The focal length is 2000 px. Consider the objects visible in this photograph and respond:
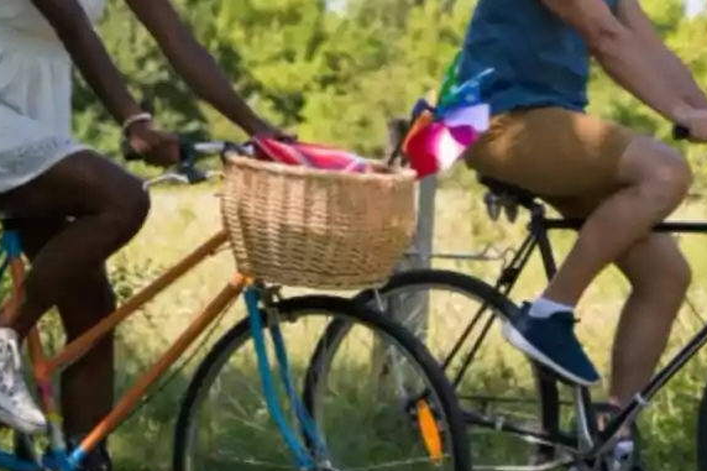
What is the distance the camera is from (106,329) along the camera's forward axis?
5.24m

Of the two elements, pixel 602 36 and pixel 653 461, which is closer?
pixel 602 36

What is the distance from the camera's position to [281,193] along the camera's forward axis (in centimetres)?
462

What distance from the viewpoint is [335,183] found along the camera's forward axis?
4579 mm

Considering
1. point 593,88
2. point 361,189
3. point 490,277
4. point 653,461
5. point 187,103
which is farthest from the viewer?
point 187,103

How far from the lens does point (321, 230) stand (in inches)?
182

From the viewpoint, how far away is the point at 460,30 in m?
50.4

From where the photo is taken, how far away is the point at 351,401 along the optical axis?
573 cm

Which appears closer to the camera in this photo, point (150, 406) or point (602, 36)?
point (602, 36)

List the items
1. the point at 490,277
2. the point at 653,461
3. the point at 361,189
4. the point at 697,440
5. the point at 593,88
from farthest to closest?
the point at 593,88
the point at 490,277
the point at 653,461
the point at 697,440
the point at 361,189

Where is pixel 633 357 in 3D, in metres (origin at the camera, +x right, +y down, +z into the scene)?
(0.80, 0.35, 5.69)

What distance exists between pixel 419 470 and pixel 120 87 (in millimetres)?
1301

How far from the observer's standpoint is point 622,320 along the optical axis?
5.76m

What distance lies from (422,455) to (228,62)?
2052 inches

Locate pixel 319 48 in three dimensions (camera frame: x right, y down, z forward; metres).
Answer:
(-0.95, -5.21, 56.00)

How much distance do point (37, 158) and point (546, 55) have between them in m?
1.46

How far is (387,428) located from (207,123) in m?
37.1

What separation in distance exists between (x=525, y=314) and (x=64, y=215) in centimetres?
130

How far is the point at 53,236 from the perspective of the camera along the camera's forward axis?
5275 millimetres

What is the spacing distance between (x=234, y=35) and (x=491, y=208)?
5086 cm

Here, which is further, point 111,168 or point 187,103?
point 187,103

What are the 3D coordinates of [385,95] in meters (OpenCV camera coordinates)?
(0.75, -3.35, 48.03)

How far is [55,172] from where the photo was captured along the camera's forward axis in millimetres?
5038
